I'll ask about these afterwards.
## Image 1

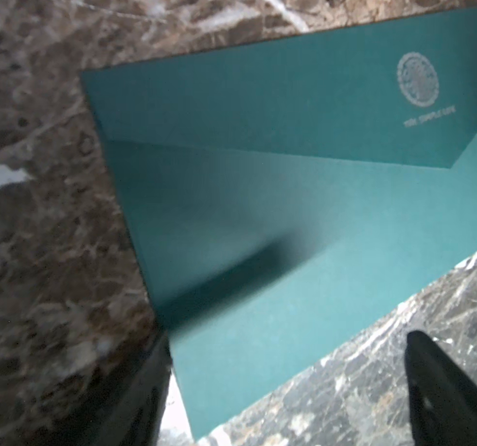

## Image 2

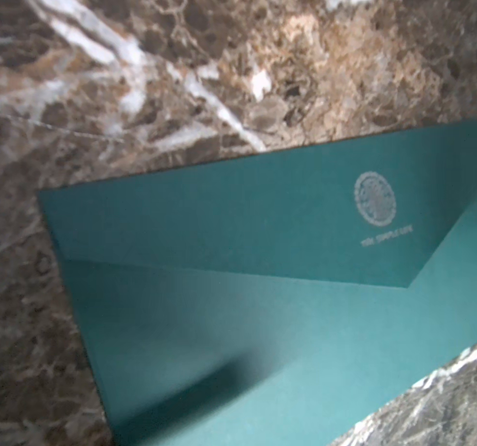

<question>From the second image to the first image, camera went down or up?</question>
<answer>down</answer>
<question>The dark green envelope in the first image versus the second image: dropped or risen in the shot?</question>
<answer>risen</answer>
